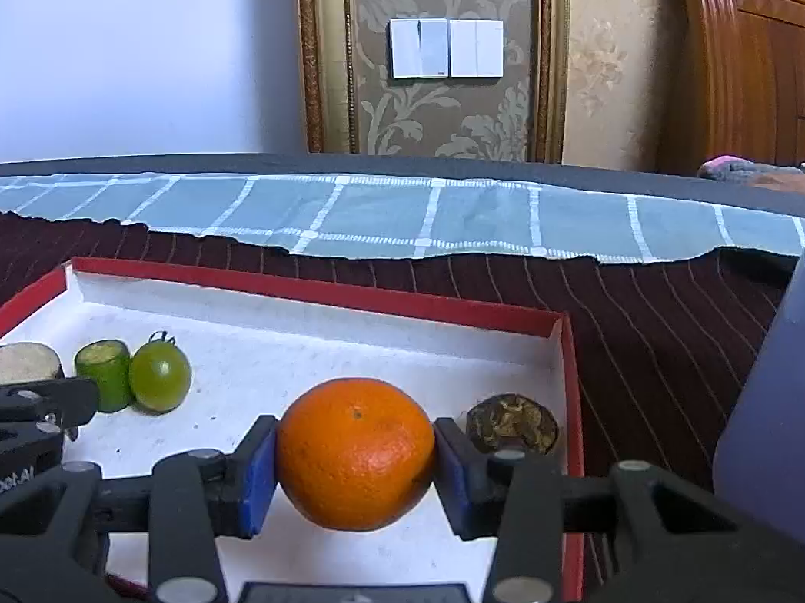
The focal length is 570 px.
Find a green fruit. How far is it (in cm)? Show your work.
Location: (158, 365)
Opposite edges: (138, 349), (181, 403)
Apparent size = sqrt((181 - 138)**2 + (403 - 349)**2) = 69 px
Real size ~ 3.4 cm
Depth = focal length * real size / apparent size = 570 * 3.4 / 69 = 28.1 cm
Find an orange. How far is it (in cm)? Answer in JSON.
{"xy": [354, 445], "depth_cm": 12.0}
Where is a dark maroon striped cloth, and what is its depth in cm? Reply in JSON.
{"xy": [666, 337], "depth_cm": 31.0}
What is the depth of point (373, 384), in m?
0.14
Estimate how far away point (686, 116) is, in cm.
84.3
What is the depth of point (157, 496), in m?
0.08
